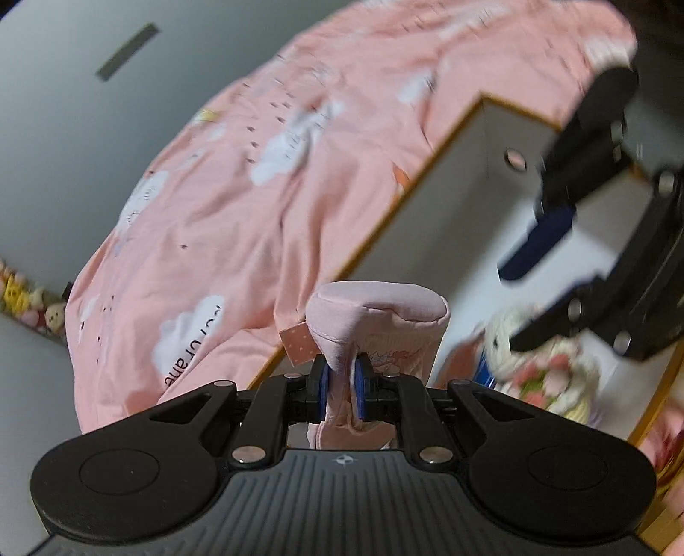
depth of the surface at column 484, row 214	0.283 metres
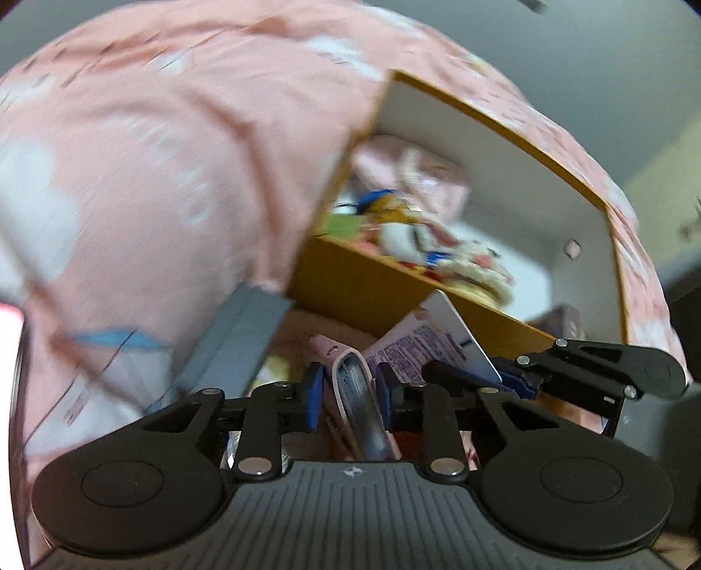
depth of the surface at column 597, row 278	0.292 metres
